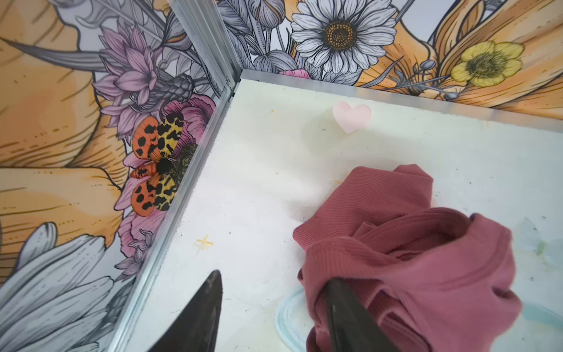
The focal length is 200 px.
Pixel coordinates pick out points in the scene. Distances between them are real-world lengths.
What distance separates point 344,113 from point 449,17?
5.26 inches

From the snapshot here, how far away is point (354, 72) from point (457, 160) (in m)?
0.172

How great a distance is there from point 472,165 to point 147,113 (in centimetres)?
40.6

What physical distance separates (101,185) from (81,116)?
75 mm

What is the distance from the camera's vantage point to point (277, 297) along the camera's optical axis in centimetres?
22.7

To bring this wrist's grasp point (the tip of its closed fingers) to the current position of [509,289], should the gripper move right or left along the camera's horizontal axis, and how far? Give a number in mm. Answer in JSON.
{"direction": "right", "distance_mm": 137}

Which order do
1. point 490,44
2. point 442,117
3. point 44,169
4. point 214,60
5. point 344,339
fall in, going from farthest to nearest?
point 214,60 → point 442,117 → point 490,44 → point 44,169 → point 344,339

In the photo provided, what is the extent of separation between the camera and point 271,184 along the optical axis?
0.272 meters

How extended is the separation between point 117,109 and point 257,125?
6.77 inches

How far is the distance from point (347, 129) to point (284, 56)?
152 millimetres

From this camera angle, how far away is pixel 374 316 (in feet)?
0.358

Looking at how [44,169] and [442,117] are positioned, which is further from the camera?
[442,117]

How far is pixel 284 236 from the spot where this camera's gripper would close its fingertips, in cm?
15.6

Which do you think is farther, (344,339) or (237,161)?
(237,161)

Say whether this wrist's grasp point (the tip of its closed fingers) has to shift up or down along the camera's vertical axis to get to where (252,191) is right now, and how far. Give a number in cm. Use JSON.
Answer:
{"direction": "up", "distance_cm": 2.4}

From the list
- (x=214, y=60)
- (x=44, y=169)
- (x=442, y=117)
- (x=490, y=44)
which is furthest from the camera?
(x=214, y=60)

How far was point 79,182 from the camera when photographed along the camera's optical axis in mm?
207

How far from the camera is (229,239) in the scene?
259mm

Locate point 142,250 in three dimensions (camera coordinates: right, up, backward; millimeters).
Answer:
(-207, -119, -309)

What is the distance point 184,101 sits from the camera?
313mm

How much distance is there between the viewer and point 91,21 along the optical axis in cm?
18.5

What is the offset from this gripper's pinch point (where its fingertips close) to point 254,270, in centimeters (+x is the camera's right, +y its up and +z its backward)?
(-2.4, -6.4, -14.6)

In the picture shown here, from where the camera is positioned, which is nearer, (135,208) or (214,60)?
(135,208)

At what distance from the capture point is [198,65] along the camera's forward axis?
0.322 m

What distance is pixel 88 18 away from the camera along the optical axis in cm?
18.2

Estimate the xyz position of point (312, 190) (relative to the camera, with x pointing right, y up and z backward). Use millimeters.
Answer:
(49, -25, -259)

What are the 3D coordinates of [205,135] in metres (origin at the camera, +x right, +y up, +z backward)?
(-0.129, 0.059, -0.368)
